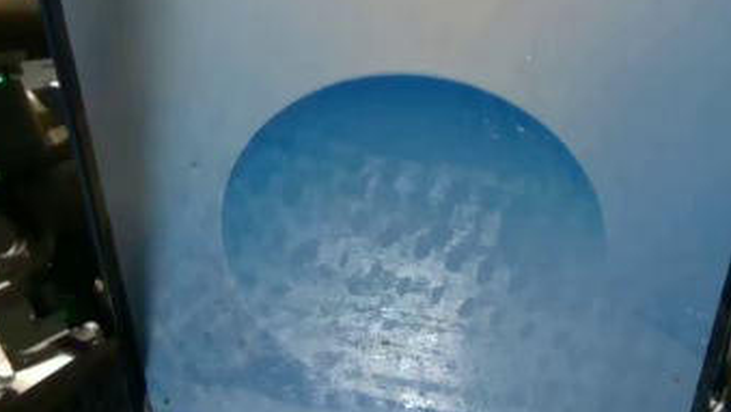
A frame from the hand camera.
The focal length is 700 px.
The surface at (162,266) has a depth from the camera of 3.3 in.
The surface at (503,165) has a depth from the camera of 2.8 in.
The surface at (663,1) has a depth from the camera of 2.4 in.
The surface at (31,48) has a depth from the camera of 19.8 in.
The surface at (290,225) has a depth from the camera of 3.1 in.
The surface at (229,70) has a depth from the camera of 2.7 in.
